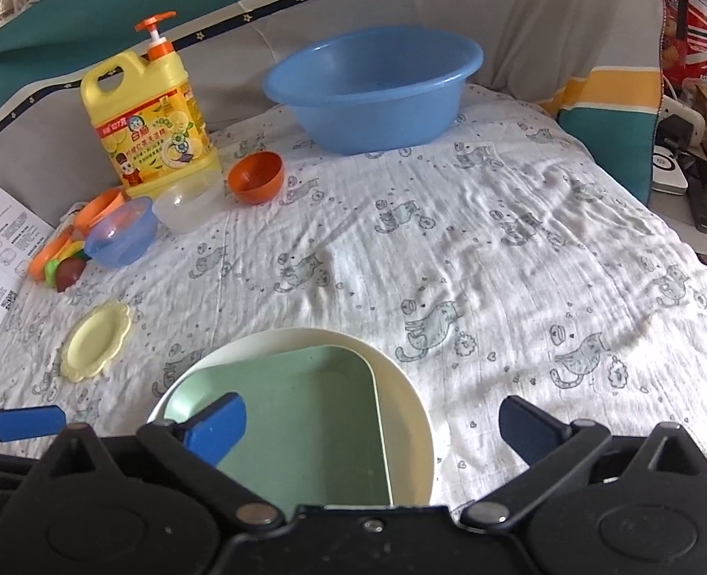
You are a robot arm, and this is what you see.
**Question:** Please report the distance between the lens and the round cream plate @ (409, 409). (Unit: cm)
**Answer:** about 19.9 cm

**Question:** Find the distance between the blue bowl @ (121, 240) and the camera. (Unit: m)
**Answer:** about 0.376 m

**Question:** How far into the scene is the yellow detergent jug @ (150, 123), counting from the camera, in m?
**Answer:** about 0.431 m

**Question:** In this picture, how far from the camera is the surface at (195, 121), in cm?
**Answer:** about 45.7 cm

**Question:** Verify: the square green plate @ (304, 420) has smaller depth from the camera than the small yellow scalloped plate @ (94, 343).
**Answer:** yes

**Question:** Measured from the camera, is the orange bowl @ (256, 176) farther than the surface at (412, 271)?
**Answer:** yes

